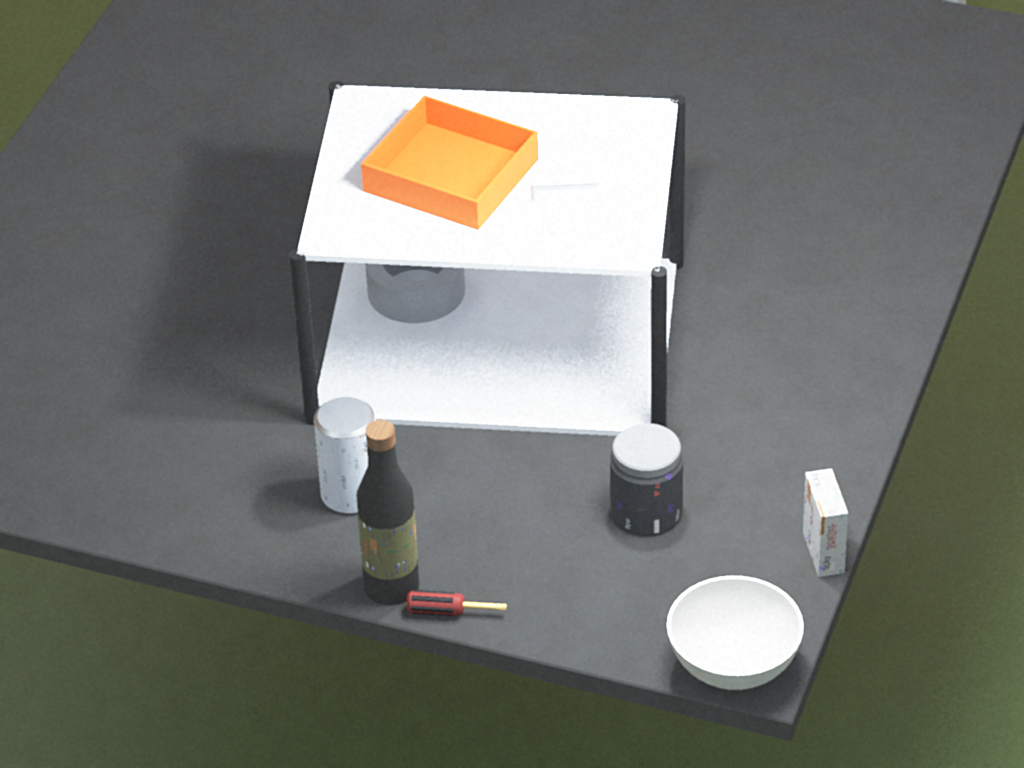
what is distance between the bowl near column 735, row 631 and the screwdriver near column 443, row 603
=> 0.31 m
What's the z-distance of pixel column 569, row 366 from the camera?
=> 3.83 m
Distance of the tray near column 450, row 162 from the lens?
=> 3.73 m
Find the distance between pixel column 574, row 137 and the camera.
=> 3.76 m
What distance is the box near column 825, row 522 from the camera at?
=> 3.53 m
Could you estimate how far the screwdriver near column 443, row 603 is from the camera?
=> 3.54 m
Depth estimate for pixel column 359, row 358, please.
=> 3.85 m
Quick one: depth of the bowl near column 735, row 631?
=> 3.52 m
